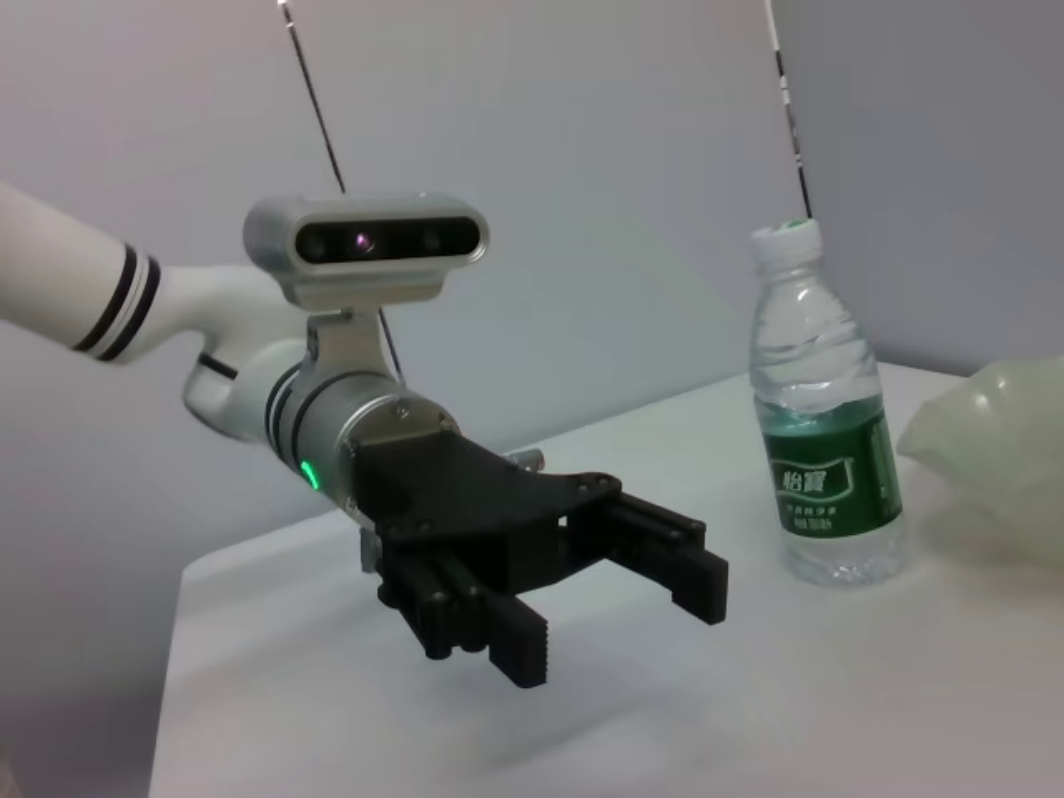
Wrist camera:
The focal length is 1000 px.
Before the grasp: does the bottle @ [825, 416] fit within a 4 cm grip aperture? no
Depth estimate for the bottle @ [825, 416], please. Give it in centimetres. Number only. 47.3
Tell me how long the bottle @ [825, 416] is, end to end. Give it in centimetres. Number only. 18.0
